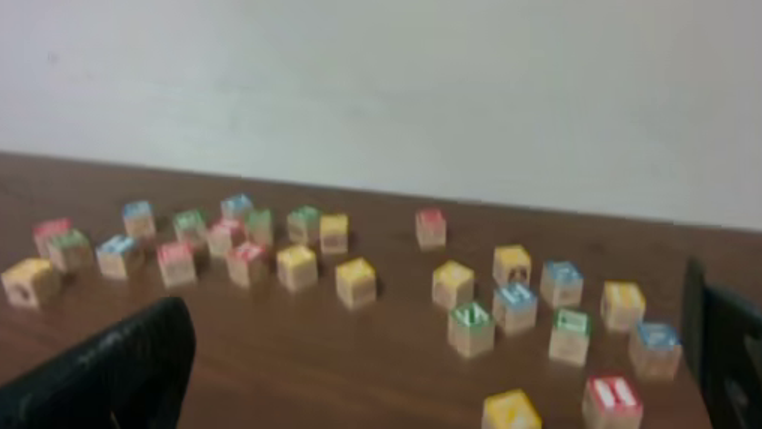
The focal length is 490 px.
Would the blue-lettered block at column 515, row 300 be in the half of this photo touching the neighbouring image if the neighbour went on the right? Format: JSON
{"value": "yes"}
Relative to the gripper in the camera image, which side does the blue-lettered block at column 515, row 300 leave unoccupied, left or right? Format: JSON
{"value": "left"}
